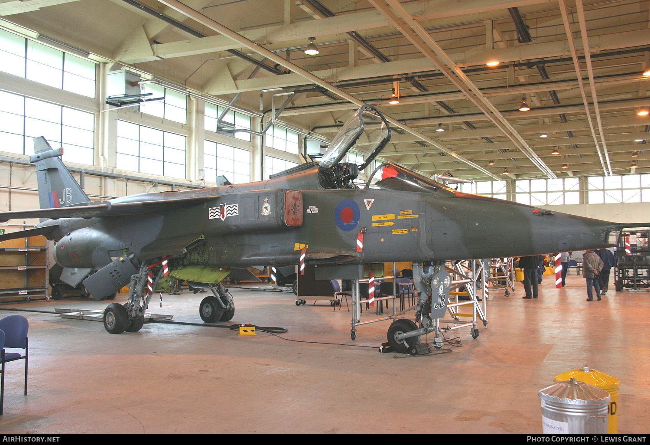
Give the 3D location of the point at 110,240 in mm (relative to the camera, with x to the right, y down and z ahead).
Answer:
(-4371, 366, 9539)

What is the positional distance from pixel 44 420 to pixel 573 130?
76.8ft

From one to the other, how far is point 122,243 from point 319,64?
12279 millimetres

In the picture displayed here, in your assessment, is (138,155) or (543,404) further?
(138,155)

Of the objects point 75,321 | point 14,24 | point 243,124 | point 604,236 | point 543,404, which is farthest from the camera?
point 243,124

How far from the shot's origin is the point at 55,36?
592 inches

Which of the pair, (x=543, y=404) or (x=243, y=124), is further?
(x=243, y=124)

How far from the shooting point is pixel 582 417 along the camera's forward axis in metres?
2.76

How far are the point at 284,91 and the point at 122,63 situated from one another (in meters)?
7.14

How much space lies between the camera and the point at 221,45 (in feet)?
44.6

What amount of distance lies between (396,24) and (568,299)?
1036cm

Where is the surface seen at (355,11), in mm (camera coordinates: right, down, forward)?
(879, -5991, 13289)

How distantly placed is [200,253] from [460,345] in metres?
4.91

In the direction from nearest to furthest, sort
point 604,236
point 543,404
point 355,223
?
point 543,404
point 604,236
point 355,223

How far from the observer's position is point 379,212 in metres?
6.99

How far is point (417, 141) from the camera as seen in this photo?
2573 centimetres

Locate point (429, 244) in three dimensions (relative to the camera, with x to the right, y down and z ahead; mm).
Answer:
(1463, 307, 6578)

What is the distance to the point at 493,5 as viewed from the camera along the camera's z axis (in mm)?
9672

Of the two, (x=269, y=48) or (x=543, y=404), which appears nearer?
(x=543, y=404)

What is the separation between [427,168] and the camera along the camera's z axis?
37719 millimetres

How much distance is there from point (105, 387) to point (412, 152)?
26006mm

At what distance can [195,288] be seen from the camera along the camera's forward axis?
1376 centimetres

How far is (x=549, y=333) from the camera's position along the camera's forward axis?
340 inches
